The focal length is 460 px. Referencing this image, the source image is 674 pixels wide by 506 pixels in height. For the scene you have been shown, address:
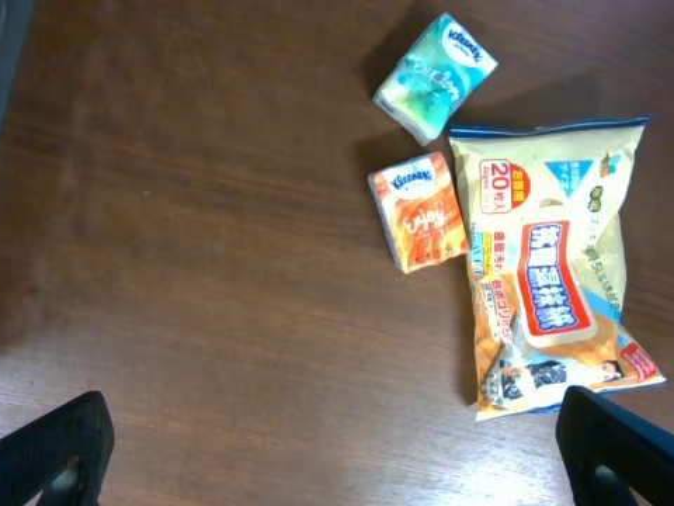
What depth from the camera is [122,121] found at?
0.318 metres

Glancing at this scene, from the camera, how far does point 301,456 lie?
351 millimetres

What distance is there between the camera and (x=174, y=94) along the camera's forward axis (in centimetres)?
32.0

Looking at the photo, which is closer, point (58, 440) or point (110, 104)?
point (58, 440)

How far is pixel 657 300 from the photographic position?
14.71 inches

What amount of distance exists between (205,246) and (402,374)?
178mm

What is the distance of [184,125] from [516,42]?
0.255m

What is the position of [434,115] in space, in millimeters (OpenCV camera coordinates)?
(66, -93, 310)

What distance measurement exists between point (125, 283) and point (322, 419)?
0.583 feet

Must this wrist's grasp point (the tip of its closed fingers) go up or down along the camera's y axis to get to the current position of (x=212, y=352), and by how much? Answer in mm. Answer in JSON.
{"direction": "down", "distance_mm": 39}

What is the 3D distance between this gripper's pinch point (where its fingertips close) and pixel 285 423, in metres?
0.273

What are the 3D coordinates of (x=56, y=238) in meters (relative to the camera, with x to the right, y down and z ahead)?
(-0.197, -0.010, 0.319)

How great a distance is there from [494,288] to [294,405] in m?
0.173

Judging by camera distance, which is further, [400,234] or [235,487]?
[235,487]

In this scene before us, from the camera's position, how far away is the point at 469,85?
1.019 ft

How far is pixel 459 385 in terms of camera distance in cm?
36.1

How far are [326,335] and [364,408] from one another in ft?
0.216

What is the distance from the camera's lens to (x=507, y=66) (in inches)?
13.57

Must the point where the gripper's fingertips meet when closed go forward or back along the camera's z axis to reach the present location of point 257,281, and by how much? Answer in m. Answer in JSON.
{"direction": "forward", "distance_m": 0.241}

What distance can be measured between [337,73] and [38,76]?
0.676 ft

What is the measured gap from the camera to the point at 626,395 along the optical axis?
0.378 m

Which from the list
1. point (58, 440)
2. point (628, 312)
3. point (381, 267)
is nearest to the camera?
point (58, 440)

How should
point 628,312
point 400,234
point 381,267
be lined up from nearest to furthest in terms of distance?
point 400,234
point 381,267
point 628,312

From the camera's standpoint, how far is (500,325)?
32.8 centimetres

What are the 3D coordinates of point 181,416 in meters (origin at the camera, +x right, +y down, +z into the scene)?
(-0.115, 0.122, 0.338)

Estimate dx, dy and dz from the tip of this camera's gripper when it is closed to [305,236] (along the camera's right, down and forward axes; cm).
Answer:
(-2.3, -4.6, 24.3)
